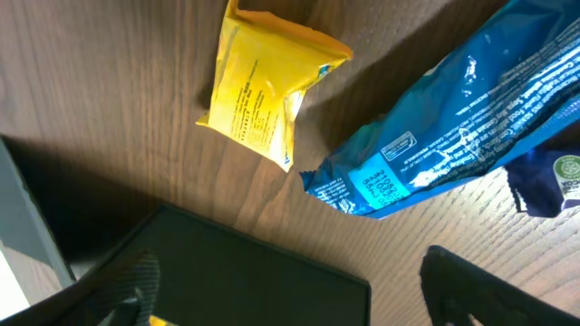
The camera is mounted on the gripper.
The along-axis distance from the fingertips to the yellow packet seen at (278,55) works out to 60 millimetres.
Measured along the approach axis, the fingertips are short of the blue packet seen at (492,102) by 32 millimetres.
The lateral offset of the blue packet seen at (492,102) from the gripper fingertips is 73 millimetres right.
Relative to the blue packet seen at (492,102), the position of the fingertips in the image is lower.
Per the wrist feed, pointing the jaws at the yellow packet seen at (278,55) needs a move up.
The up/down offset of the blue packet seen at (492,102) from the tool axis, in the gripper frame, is 47 millimetres up.
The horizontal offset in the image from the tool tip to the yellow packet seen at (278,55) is 4 millimetres left.
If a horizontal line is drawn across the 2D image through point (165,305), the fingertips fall above it.
